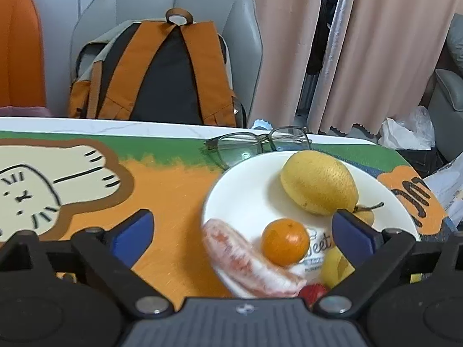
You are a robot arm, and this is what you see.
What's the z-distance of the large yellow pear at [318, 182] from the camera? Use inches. around 11.2 in
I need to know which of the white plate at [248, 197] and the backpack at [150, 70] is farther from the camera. the backpack
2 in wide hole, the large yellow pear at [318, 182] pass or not nope
